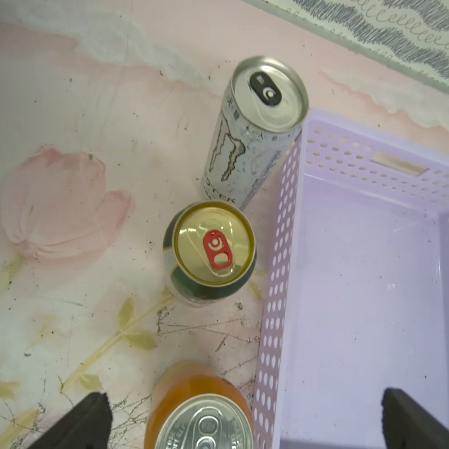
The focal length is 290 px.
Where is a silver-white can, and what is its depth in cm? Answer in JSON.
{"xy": [265, 105], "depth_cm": 18.5}
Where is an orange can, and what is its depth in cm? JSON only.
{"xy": [198, 442], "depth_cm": 15.5}
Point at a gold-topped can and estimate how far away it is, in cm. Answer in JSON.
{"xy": [209, 241], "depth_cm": 18.3}
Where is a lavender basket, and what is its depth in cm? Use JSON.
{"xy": [392, 297], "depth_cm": 34.5}
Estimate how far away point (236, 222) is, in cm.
19.2
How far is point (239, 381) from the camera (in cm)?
27.7
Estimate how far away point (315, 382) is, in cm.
29.4
